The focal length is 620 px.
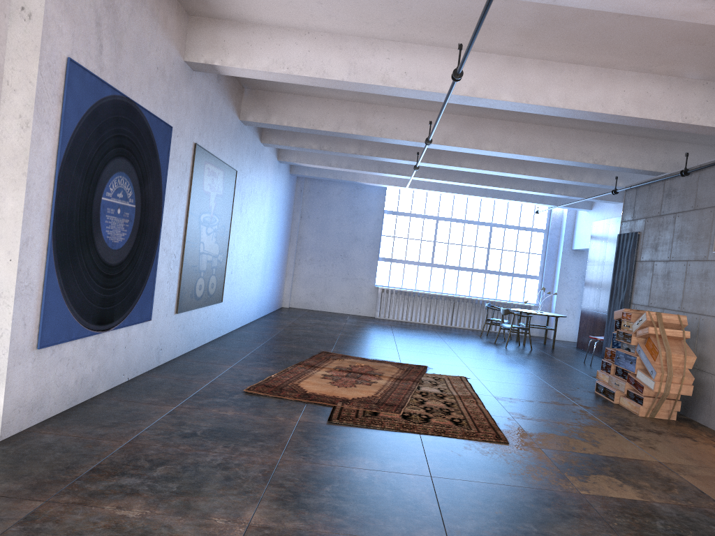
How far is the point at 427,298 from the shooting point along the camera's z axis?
17.1 metres

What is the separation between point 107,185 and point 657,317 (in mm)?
6380

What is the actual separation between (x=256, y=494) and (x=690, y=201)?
734 cm

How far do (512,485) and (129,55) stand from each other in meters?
4.81

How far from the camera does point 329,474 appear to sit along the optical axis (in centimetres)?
429

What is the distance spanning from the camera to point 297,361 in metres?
8.61

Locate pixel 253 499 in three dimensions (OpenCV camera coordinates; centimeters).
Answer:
(-78, 130, 370)

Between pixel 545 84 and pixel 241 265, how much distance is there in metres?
6.32

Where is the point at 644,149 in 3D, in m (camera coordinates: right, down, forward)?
(4.13, -2.10, 9.79)

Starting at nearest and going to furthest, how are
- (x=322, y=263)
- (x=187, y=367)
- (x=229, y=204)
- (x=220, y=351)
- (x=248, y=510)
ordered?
(x=248, y=510) < (x=187, y=367) < (x=220, y=351) < (x=229, y=204) < (x=322, y=263)

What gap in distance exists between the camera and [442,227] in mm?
17280

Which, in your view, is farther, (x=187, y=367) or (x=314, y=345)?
(x=314, y=345)

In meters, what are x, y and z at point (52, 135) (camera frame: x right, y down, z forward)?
(-2.34, -1.03, 4.35)

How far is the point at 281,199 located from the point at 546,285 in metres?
7.71

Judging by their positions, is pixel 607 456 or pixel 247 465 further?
pixel 607 456

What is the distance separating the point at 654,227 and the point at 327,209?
9.54 metres

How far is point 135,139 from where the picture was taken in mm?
5776

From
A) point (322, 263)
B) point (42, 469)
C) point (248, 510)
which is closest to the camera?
point (248, 510)

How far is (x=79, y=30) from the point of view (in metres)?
4.55

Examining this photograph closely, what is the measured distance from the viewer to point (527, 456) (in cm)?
531

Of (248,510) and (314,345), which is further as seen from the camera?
(314,345)

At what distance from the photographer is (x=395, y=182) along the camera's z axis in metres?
15.5

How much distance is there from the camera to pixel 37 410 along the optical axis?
460 cm
